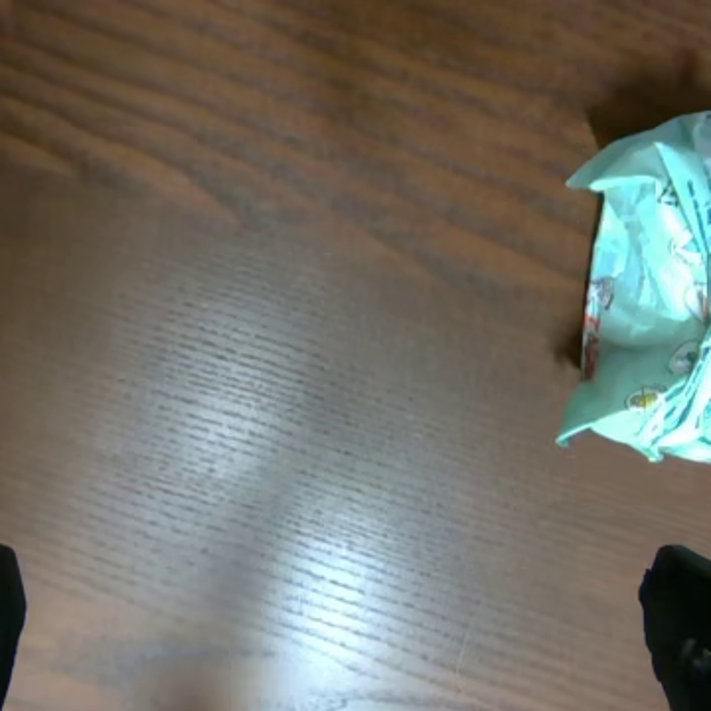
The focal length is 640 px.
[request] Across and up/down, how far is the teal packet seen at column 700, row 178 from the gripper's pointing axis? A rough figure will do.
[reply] Right by 11 centimetres / up by 4 centimetres
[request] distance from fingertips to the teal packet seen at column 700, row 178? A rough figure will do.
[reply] About 16 centimetres
